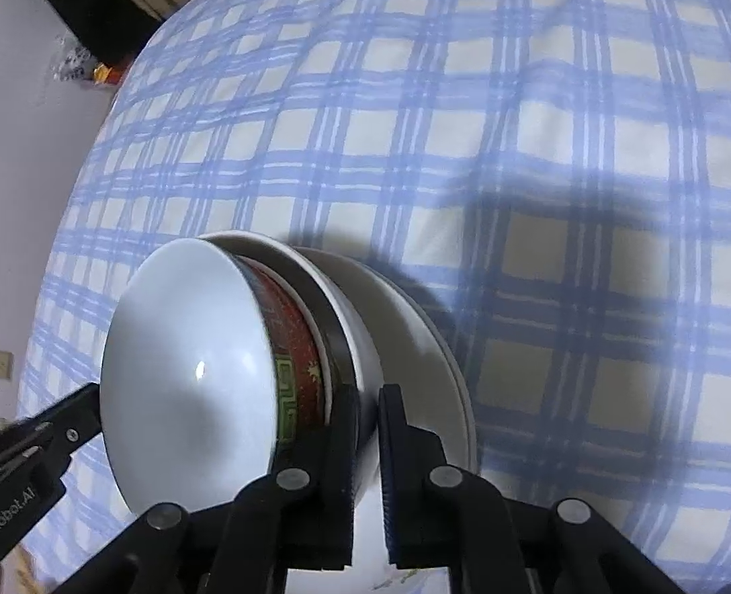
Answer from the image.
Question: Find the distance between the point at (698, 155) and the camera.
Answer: 140 mm

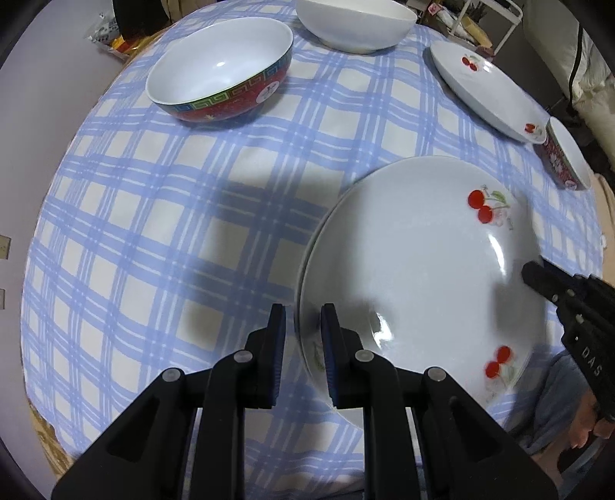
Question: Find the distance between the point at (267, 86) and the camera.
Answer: 122 mm

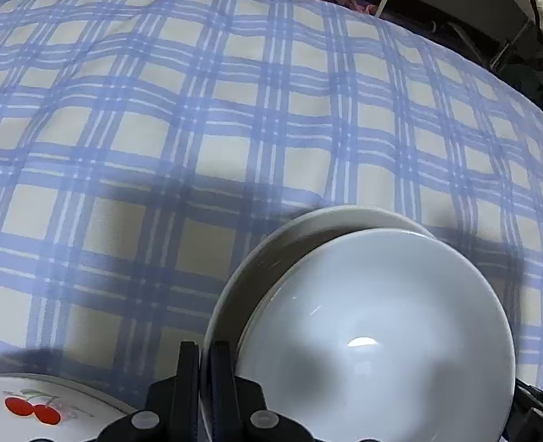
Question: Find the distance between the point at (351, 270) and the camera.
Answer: 133 mm

